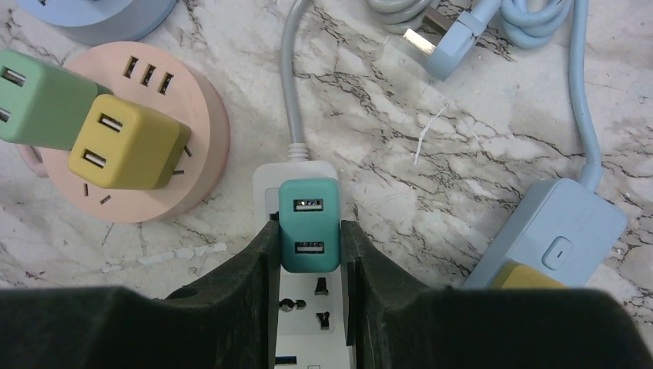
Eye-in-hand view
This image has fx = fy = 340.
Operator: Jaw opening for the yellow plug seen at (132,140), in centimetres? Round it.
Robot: 5 cm
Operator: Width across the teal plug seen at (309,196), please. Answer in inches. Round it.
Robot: 1 in
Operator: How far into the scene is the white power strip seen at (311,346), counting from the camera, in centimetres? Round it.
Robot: 19 cm
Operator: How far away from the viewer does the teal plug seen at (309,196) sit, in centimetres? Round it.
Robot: 14 cm
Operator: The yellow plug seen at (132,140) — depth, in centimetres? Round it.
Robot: 15 cm
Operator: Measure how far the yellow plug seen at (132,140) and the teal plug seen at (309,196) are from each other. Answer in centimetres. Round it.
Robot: 8 cm
